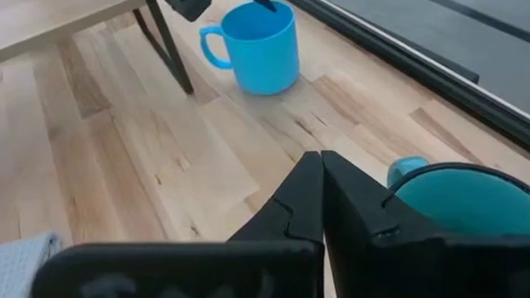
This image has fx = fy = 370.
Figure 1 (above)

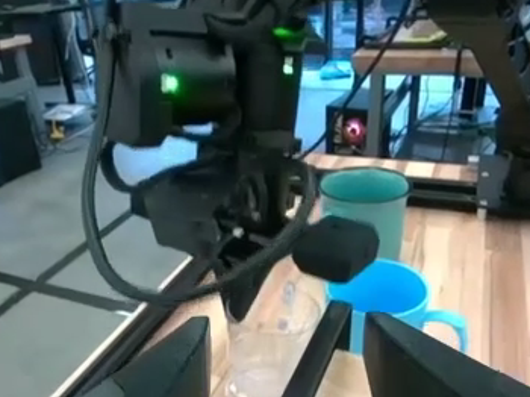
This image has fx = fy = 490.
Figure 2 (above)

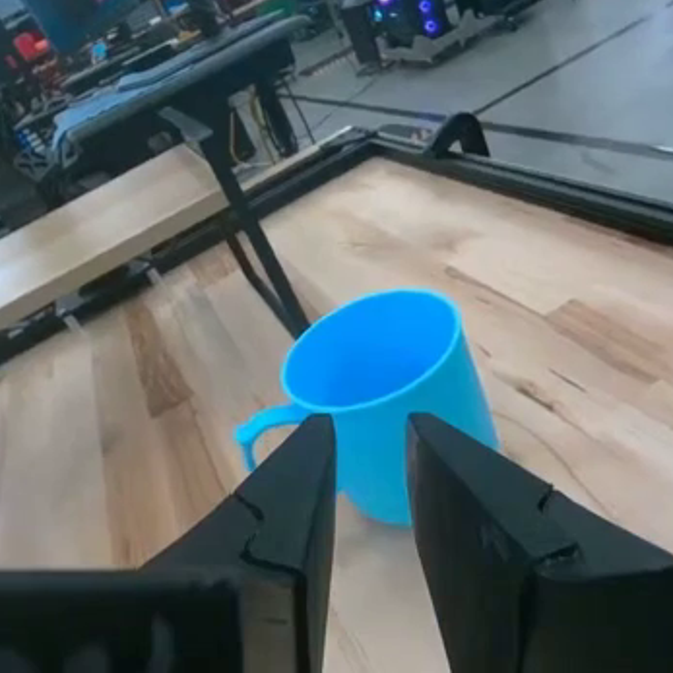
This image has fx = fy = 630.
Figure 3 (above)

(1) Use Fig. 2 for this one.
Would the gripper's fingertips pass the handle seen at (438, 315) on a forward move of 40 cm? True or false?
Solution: True.
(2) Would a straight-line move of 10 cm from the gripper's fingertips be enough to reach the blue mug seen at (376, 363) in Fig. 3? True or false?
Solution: False.
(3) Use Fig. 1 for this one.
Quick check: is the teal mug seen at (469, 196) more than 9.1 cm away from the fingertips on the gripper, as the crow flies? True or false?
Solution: True.
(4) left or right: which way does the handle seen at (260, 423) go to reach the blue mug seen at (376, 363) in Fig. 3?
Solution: Right.
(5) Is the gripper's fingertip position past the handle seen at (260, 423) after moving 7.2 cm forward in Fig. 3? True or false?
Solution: False.
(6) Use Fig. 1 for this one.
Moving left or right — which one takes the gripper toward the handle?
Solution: Left.
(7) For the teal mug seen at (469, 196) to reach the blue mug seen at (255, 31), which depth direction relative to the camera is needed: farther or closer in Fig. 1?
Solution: Farther.
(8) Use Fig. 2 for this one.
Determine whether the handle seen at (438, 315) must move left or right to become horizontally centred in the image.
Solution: Left.
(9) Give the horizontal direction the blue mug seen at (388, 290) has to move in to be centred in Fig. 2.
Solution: Left.
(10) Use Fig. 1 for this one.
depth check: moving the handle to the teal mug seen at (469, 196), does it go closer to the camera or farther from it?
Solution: Closer.
